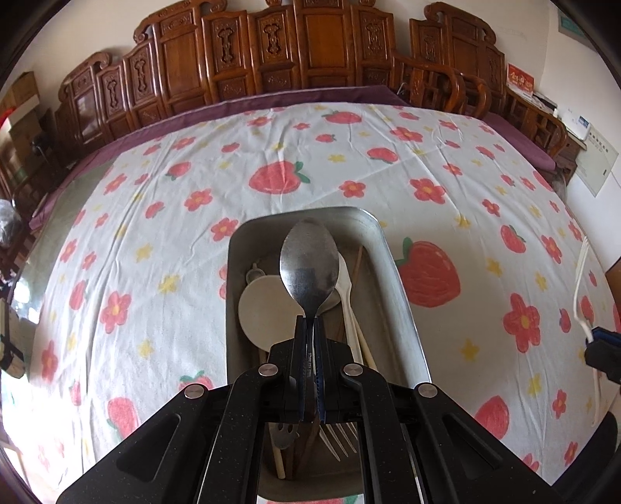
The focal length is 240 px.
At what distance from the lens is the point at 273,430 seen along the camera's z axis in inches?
5.59

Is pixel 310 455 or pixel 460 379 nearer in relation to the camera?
pixel 310 455

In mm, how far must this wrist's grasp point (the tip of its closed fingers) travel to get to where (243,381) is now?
62

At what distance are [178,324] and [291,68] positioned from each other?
3.814ft

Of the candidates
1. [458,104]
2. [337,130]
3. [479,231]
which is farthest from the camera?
[458,104]

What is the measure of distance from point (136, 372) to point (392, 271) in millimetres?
252

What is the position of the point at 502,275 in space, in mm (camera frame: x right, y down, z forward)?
(224, 13, 213)

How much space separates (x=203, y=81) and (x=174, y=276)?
1.13 m

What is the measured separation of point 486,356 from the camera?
0.17 meters

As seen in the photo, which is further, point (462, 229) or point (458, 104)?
point (458, 104)

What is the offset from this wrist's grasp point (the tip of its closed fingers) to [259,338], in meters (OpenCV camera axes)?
(-0.036, 0.018, 0.031)

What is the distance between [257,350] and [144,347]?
0.12 meters

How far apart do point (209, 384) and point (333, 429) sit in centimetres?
10.7

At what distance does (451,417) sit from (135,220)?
1.332ft

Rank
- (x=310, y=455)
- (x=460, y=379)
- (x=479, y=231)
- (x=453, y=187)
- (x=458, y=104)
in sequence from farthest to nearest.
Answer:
(x=458, y=104)
(x=453, y=187)
(x=479, y=231)
(x=460, y=379)
(x=310, y=455)

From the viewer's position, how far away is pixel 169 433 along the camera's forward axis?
0.157 feet

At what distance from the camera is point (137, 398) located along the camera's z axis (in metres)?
0.16

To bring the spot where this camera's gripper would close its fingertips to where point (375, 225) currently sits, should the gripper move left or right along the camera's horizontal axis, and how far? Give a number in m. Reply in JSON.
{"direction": "right", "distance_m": 0.053}

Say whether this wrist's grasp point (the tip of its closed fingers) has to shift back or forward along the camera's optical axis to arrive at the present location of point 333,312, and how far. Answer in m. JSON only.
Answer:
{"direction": "forward", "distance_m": 0.070}

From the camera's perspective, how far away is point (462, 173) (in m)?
0.32

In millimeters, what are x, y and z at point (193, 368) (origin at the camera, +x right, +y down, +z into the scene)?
(-103, 91, 177)

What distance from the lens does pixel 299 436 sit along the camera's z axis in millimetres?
145

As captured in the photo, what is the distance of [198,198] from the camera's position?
30.1 centimetres

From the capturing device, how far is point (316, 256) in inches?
4.74

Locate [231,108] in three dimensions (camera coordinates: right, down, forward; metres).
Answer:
(-0.326, -0.647, 0.802)

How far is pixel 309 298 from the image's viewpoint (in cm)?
11.7

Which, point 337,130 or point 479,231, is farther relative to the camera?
point 337,130
